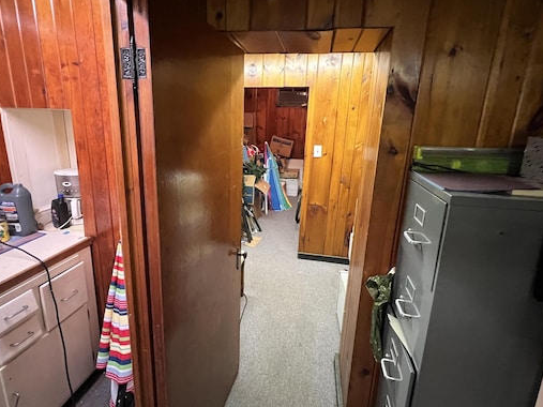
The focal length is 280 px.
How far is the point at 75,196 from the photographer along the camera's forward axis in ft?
5.67

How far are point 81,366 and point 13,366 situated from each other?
48cm

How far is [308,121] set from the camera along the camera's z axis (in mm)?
2996

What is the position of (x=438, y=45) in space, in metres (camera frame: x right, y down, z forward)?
(0.63, -0.60, 1.05)

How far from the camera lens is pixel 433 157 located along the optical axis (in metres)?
1.15

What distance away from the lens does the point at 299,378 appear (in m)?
1.92

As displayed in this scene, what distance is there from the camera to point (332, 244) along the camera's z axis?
11.0ft

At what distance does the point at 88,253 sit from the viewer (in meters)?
1.59

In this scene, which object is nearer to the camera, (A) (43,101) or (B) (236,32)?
(B) (236,32)

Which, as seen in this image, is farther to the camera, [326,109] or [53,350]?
[326,109]

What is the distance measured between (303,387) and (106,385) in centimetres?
124

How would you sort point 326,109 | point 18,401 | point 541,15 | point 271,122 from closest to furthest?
point 541,15
point 18,401
point 326,109
point 271,122

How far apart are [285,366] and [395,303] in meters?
1.11

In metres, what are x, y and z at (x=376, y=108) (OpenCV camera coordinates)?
(0.49, -0.45, 1.31)

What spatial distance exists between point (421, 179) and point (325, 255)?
2.46 m

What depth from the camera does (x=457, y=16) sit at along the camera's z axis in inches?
39.8

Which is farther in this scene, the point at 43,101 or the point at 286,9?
the point at 43,101

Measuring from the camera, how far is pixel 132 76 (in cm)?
72

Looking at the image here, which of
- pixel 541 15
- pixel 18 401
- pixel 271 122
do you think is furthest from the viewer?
pixel 271 122

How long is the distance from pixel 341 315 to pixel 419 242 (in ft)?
4.94

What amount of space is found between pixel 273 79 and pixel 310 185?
4.15 ft

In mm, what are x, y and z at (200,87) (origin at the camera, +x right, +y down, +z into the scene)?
(-254, -419, 964)

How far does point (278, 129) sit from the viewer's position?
6380mm
